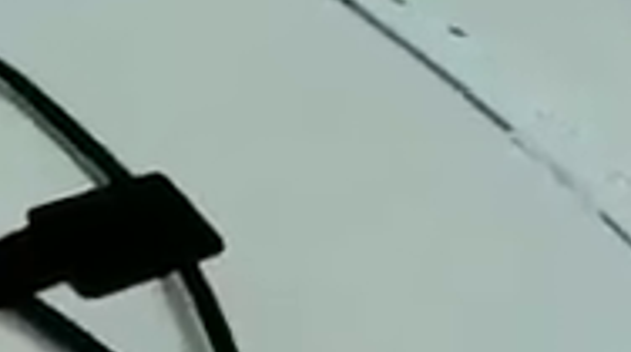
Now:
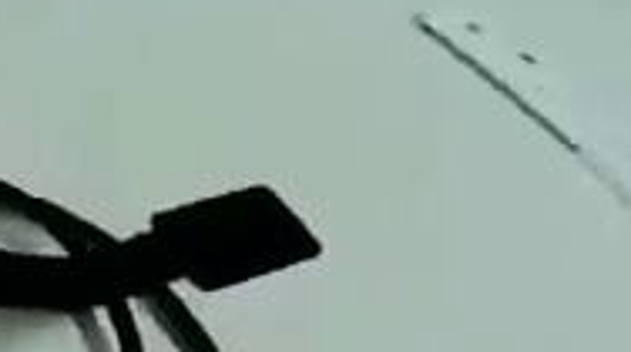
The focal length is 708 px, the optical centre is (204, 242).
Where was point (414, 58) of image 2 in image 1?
[332, 33]
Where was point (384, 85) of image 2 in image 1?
[298, 62]
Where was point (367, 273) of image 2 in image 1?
[279, 263]
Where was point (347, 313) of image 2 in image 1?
[254, 317]
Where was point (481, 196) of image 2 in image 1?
[405, 181]
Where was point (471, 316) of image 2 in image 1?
[395, 317]
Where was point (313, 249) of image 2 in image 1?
[215, 246]
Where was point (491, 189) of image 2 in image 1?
[416, 173]
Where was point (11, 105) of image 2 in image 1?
out of view
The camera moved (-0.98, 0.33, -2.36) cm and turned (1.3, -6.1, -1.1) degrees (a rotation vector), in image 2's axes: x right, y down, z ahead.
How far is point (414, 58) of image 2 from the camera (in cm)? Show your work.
In image 1: (332, 33)
Lens distortion: too large to triangulate
Depth ≈ 32.5 cm
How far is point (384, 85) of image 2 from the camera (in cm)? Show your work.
In image 1: (298, 62)
Lens distortion: too large to triangulate
Depth ≈ 30.1 cm
